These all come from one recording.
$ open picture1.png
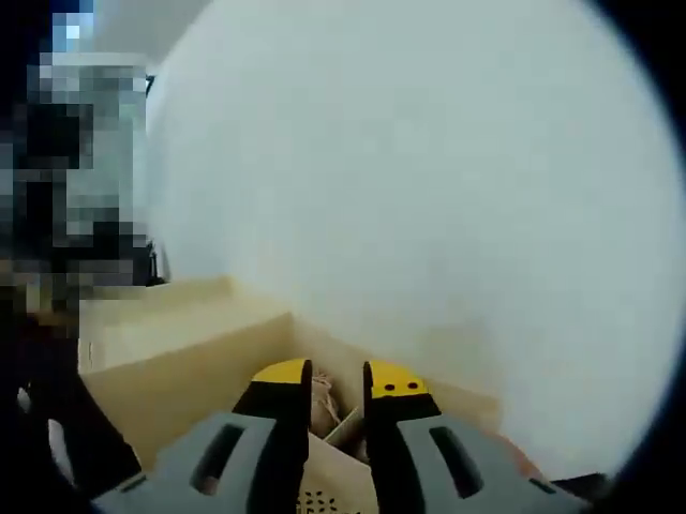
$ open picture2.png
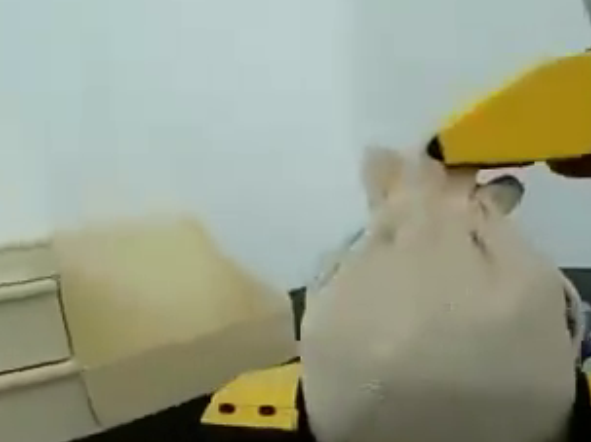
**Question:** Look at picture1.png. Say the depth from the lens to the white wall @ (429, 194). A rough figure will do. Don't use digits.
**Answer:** six inches

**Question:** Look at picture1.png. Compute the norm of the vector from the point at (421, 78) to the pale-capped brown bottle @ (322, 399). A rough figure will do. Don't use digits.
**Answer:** twelve inches

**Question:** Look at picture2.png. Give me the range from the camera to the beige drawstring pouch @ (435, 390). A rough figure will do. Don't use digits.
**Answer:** three inches

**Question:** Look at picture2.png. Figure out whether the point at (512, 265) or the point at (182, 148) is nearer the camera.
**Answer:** the point at (512, 265)

